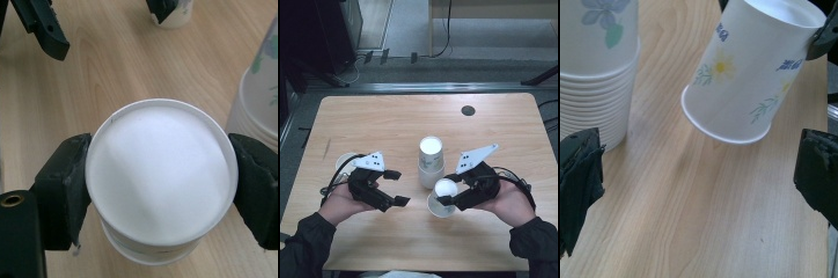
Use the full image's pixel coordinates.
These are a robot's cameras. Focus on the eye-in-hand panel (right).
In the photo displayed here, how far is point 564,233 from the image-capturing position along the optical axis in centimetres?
6.7

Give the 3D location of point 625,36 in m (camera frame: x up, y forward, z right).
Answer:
(0.057, 0.137, -0.041)

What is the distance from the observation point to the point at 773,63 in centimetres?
14.1

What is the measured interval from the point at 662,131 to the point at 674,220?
8.8 centimetres

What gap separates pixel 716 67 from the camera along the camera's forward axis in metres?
0.15

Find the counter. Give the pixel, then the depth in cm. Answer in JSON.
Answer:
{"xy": [677, 203], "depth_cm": 21.6}

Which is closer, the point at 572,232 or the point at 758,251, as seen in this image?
the point at 572,232

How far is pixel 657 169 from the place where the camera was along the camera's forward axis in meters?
0.23

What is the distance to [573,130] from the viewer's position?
0.18m

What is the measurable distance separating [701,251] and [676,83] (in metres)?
0.18

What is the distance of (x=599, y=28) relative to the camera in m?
0.12

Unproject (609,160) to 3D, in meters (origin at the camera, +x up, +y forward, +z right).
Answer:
(-0.019, 0.216, -0.080)

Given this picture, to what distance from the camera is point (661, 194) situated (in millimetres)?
216

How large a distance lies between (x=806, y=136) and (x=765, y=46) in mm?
61

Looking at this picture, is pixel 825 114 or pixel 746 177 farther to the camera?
pixel 825 114

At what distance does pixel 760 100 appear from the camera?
0.16 metres

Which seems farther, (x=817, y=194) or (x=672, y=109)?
(x=672, y=109)

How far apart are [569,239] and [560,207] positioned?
0.040 ft
